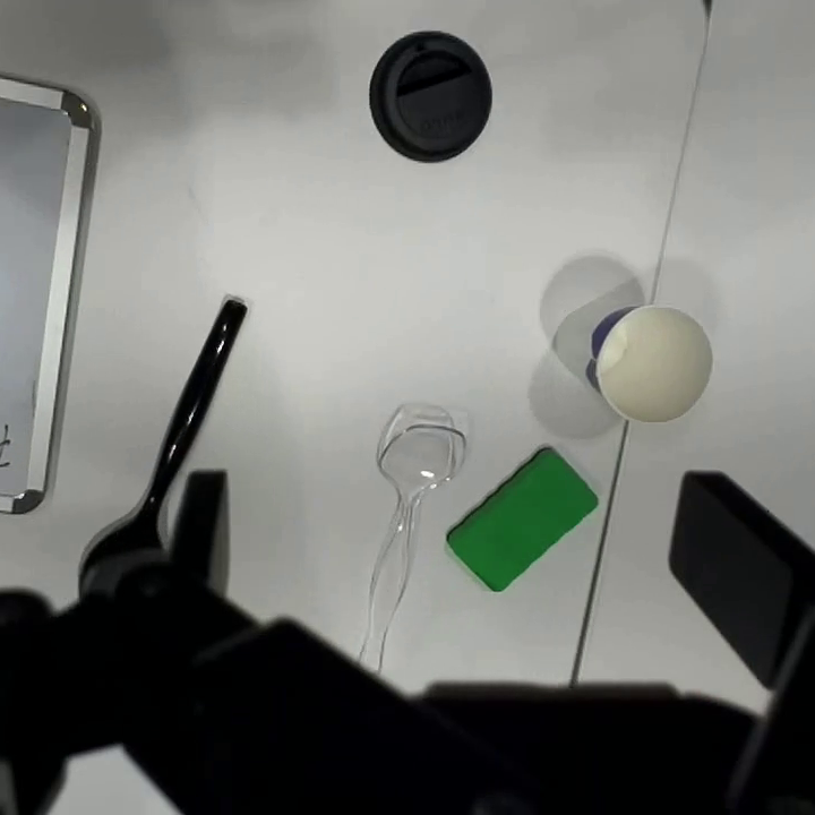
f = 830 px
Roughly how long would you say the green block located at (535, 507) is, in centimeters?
about 10.3 centimeters
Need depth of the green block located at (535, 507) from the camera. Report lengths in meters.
about 0.602 meters
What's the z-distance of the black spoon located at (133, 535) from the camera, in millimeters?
about 568 millimeters
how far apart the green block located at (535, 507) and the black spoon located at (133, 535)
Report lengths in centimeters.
about 28.8 centimeters
